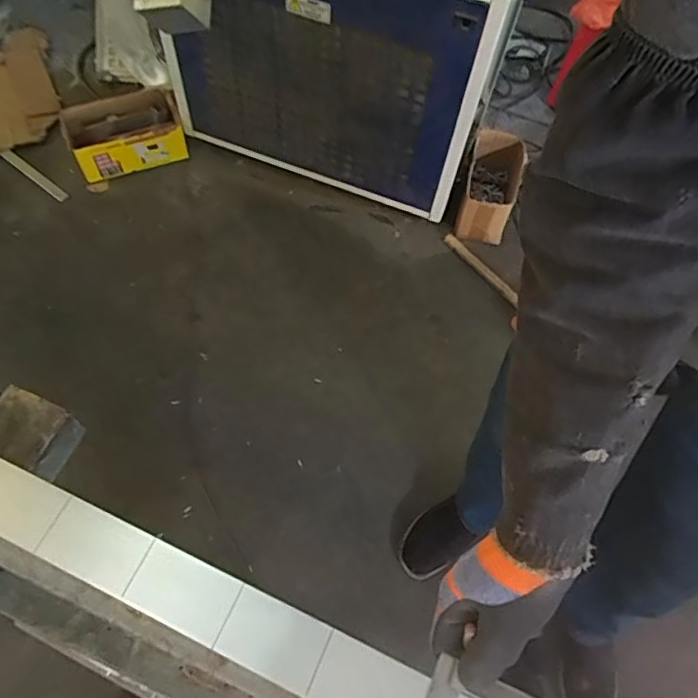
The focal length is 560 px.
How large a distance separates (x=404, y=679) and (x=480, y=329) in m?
1.004

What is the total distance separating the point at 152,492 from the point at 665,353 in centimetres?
104.8

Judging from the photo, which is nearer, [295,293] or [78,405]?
[78,405]

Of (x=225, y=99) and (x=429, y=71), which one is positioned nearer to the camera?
(x=429, y=71)

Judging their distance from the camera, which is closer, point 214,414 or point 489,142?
point 214,414

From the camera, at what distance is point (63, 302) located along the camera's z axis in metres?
1.317

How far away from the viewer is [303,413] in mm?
1270

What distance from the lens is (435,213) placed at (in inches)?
55.30

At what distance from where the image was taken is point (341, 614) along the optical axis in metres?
1.049

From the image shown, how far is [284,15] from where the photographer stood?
3.644 feet

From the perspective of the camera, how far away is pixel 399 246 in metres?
1.459

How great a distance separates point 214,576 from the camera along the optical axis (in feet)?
1.435

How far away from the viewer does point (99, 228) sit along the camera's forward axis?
1.424 meters

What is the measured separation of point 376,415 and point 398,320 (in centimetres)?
24.3

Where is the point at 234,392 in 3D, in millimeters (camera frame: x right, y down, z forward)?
(-261, 99, 1280)

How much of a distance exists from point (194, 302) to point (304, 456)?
0.469 m

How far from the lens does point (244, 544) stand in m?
1.125

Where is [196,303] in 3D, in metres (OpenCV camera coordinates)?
(-0.372, -0.111, 1.371)

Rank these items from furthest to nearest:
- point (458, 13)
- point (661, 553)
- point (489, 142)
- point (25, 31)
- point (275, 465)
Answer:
point (25, 31), point (489, 142), point (275, 465), point (458, 13), point (661, 553)

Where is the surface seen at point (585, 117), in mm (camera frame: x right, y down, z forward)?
(124, -122, 296)

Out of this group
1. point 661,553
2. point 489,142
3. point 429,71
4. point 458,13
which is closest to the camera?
point 661,553

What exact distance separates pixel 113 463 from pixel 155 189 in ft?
2.421

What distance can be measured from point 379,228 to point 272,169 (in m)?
0.333
